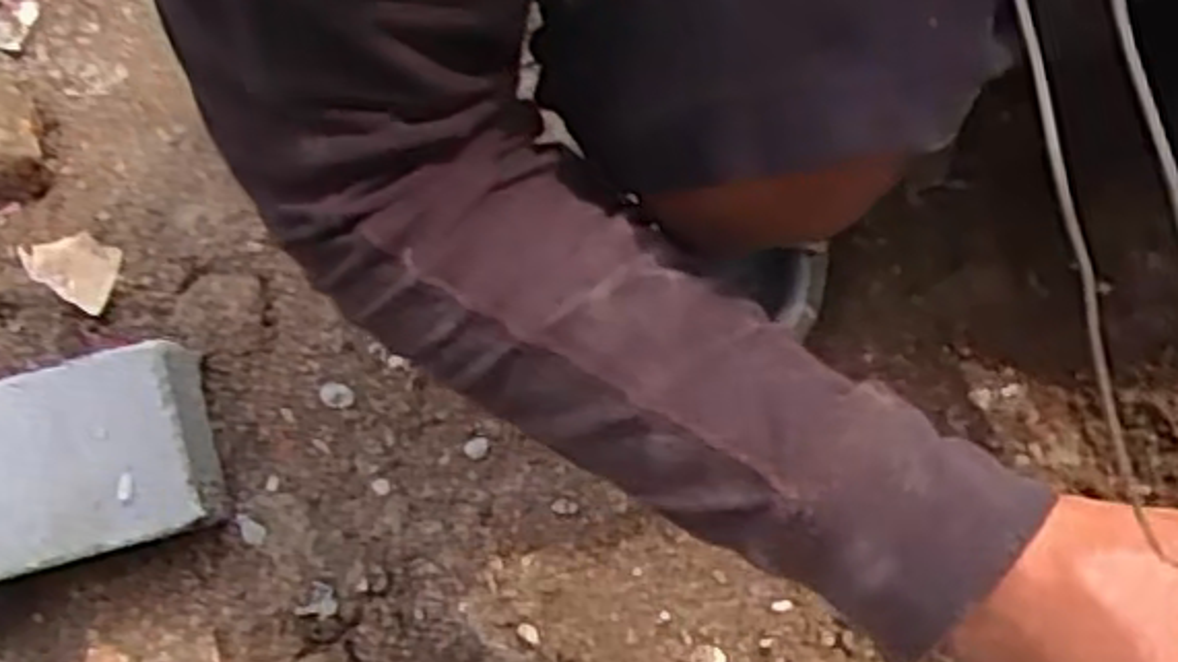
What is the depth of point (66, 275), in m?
0.718
